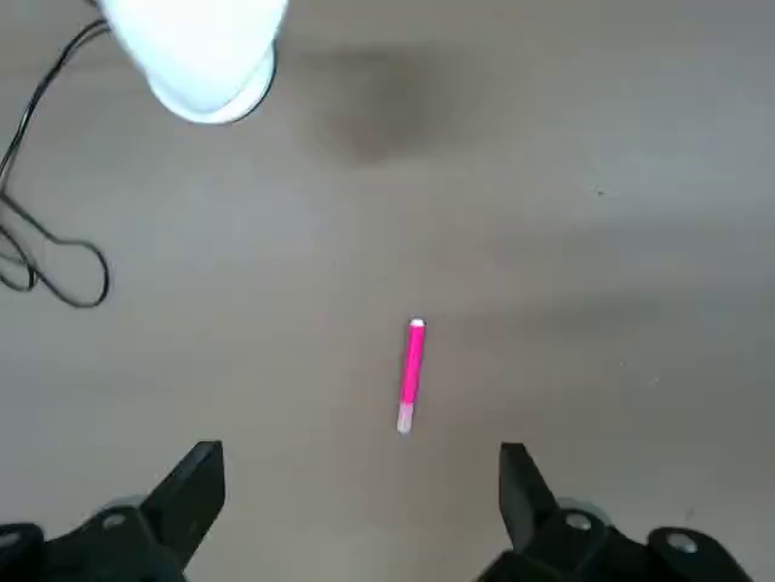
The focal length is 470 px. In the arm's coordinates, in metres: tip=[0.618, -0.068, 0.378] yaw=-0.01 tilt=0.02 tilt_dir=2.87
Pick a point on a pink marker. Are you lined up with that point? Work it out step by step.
Pink marker: pixel (415, 334)
Spot straight below the gripper: (394, 301)
Offset right in the image: about 0.024 m
Offset up in the image: about -0.035 m
Image right, in the arm's axes = (cos(yaw), sin(yaw)) = (cos(-0.01), sin(-0.01)) = (1.000, -0.010)
Image up, in the arm's axes = (-sin(yaw), cos(yaw)) = (0.010, 1.000)
Move = offset right * image right + offset up * image up = 0.024 * (1.000, -0.010) + (-0.035) * (0.010, 1.000) = (0.024, -0.035) m
Goal = tip + move = (0.618, -0.068) + (0.024, -0.035) = (0.642, -0.103) m
Length of the move = sqrt(0.024^2 + (-0.035)^2) = 0.042 m
Lined up (within 0.02 m)? 0.042 >= 0.02, so no
